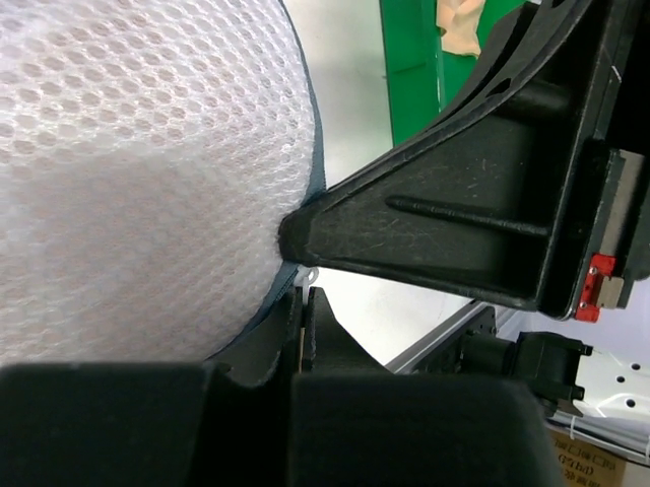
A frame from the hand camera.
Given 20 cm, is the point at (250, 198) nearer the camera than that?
Yes.
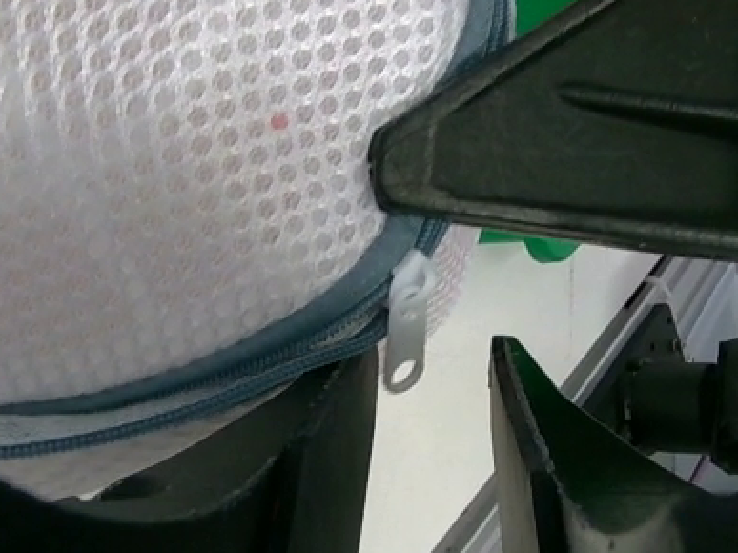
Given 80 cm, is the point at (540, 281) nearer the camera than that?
Yes.
